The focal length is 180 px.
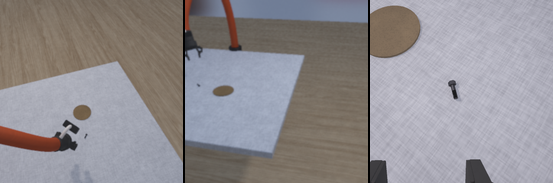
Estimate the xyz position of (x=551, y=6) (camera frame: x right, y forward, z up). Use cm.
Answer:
(14.3, 29.9, 13.6)

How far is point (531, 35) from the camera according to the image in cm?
27.9

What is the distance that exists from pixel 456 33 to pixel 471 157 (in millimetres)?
184

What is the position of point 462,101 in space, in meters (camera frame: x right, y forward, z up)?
(0.001, 0.241, -0.013)

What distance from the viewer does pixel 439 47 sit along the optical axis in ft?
0.894

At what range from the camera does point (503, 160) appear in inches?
8.45

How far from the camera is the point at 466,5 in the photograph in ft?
0.993

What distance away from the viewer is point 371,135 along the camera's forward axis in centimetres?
22.4

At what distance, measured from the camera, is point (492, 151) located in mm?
218

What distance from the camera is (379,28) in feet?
0.923

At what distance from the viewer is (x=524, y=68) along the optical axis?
259 mm

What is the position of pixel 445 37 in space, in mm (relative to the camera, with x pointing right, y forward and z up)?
(-25, 279, 85)

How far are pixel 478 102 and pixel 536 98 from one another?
7.7cm

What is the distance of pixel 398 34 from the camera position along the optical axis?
0.277m

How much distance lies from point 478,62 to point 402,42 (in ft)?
0.401
